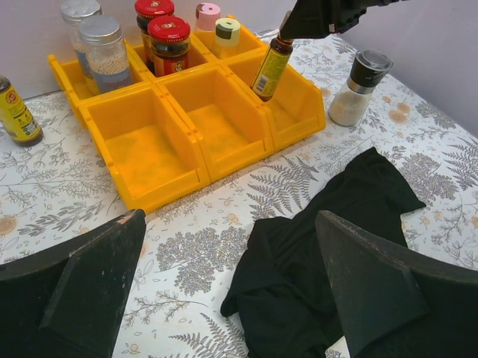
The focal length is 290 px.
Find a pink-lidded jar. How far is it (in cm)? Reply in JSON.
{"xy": [208, 14], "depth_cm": 54.6}
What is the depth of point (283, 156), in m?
0.511
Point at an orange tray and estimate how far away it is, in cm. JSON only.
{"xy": [172, 161], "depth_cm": 47.1}
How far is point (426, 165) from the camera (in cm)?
53.9
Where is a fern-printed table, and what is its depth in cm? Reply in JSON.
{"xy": [60, 201], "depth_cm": 41.4}
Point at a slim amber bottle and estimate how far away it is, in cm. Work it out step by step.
Location: (269, 68)
Opposite edges: (262, 63), (283, 72)
Span in the image = √((283 − 262)² + (72 − 63)²) = 23 px
Physical span ≈ 3.7 cm
Depth = focal length × physical span / span in the image = 290 × 3.7 / 23 = 46.7 cm
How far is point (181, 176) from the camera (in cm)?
40.8
